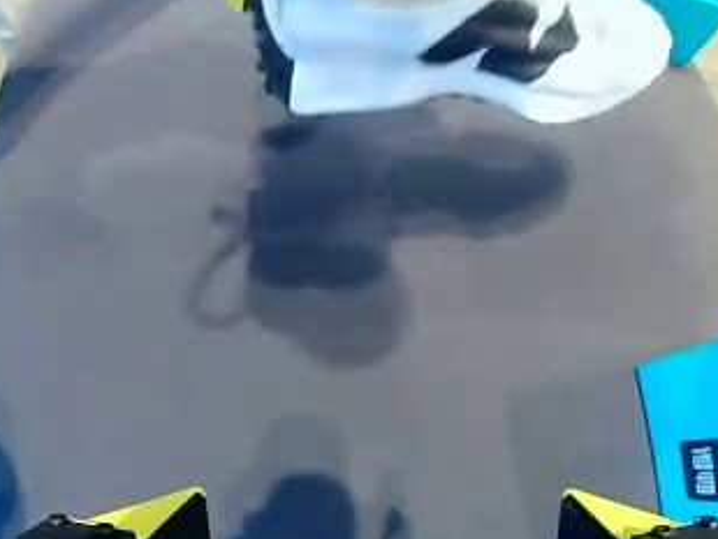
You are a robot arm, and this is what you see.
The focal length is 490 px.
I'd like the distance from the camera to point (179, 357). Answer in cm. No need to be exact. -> 37 cm
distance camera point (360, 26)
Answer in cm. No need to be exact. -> 22 cm
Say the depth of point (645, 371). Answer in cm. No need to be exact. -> 39 cm
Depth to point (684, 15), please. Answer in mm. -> 473 mm
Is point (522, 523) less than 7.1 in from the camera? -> No
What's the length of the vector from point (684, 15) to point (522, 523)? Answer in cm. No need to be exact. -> 64 cm
